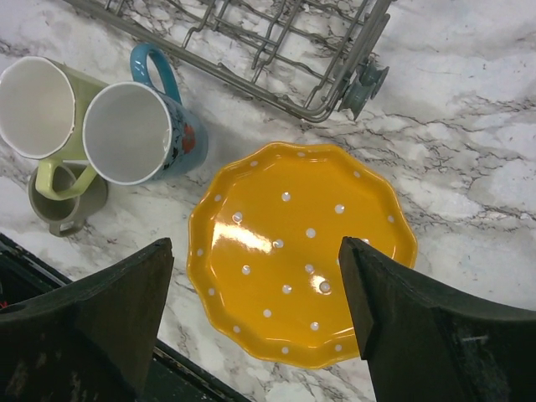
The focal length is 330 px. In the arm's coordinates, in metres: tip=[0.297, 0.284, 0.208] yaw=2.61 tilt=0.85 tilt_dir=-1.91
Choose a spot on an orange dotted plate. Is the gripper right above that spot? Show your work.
Orange dotted plate: at (274, 215)
Spot straight below the gripper: (301, 219)
Error right in the image ≈ -0.025 m
Error up in the image ≈ 0.003 m
Image right, in the arm's axes = (cos(yaw), sin(yaw)) = (cos(2.61), sin(2.61)) = (-0.862, 0.507)
Image up, in the arm's axes = (-sin(yaw), cos(yaw)) = (-0.507, -0.862)
Move = error right · image right + error up · image up = -0.025 · (-0.862, 0.507) + 0.003 · (-0.507, -0.862) = (0.020, -0.015) m
Target = tip + move = (0.297, 0.284) + (0.020, -0.015) = (0.317, 0.269) m
Distance to move = √(0.020² + (-0.015)²) = 0.025 m
Lined up (within 0.02 m)? 0.025 ≥ 0.02, so no
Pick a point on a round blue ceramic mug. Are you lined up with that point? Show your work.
Round blue ceramic mug: at (142, 137)
Spot straight below the gripper: (301, 219)
Error right in the image ≈ -0.149 m
Error up in the image ≈ 0.078 m
Image right, in the arm's axes = (cos(yaw), sin(yaw)) = (cos(2.61), sin(2.61)) = (-0.862, 0.507)
Image up, in the arm's axes = (-sin(yaw), cos(yaw)) = (-0.507, -0.862)
Move = error right · image right + error up · image up = -0.149 · (-0.862, 0.507) + 0.078 · (-0.507, -0.862) = (0.089, -0.143) m
Target = tip + move = (0.297, 0.284) + (0.089, -0.143) = (0.386, 0.141) m
Distance to move = √(0.089² + (-0.143)²) = 0.168 m
Lined up (within 0.02 m)? 0.168 ≥ 0.02, so no
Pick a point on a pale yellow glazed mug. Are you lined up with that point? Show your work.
Pale yellow glazed mug: at (45, 95)
Spot straight below the gripper: (301, 219)
Error right in the image ≈ -0.212 m
Error up in the image ≈ 0.111 m
Image right, in the arm's axes = (cos(yaw), sin(yaw)) = (cos(2.61), sin(2.61)) = (-0.862, 0.507)
Image up, in the arm's axes = (-sin(yaw), cos(yaw)) = (-0.507, -0.862)
Move = error right · image right + error up · image up = -0.212 · (-0.862, 0.507) + 0.111 · (-0.507, -0.862) = (0.126, -0.203) m
Target = tip + move = (0.297, 0.284) + (0.126, -0.203) = (0.423, 0.081) m
Distance to move = √(0.126² + (-0.203)²) = 0.239 m
Lined up (within 0.02 m)? 0.239 ≥ 0.02, so no
